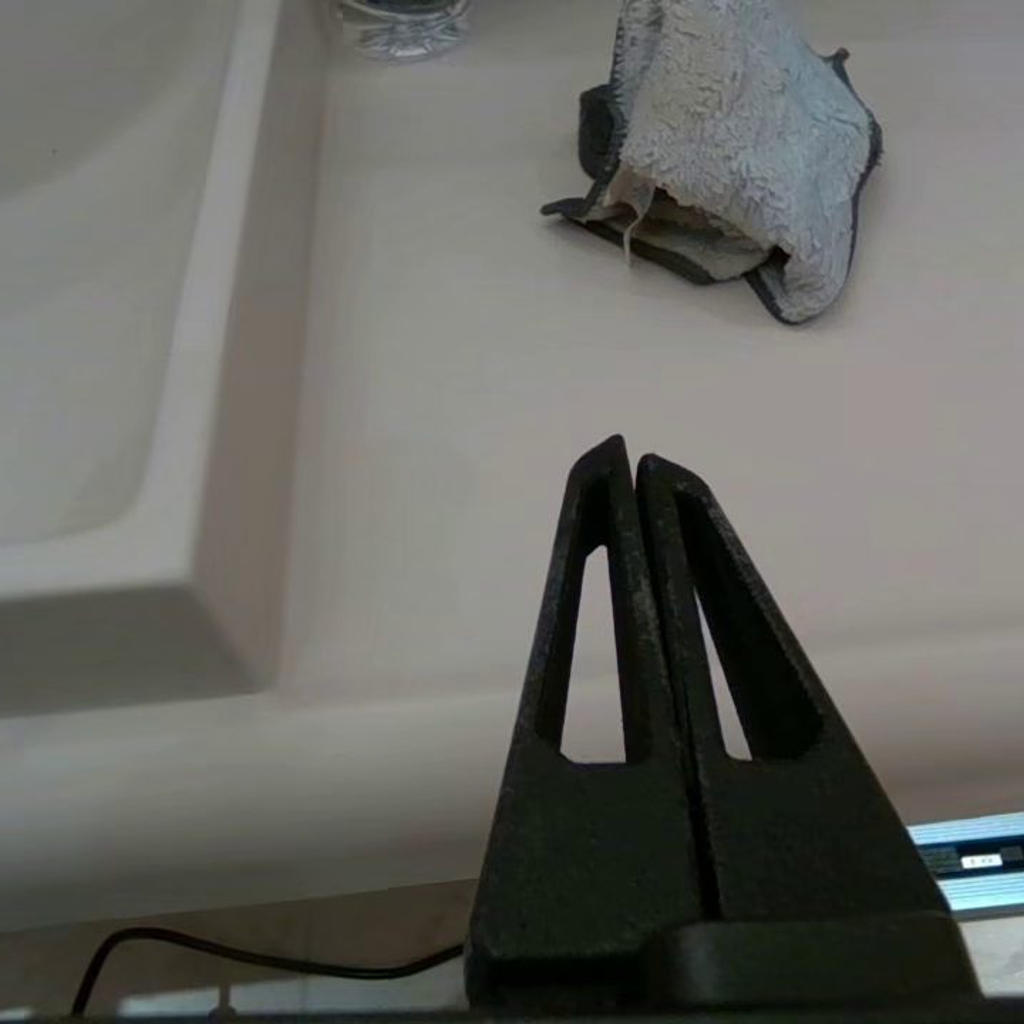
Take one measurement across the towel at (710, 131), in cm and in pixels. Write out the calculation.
True span: about 9.6 cm
Edges: (603, 84), (860, 197)
Span in the image = sqrt((860 - 603)^2 + (197 - 84)^2) = 281 px
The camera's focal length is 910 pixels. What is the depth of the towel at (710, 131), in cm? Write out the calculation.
Distance from the camera = focal length * true span / span in the image = 910 * 9.6 / 281 = 31.1 cm
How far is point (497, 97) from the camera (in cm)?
39.0
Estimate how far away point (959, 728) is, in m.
0.242
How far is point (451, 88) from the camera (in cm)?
39.4
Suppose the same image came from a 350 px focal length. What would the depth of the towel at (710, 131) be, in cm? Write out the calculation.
Distance from the camera = focal length * true span / span in the image = 350 * 9.6 / 281 = 12.0 cm
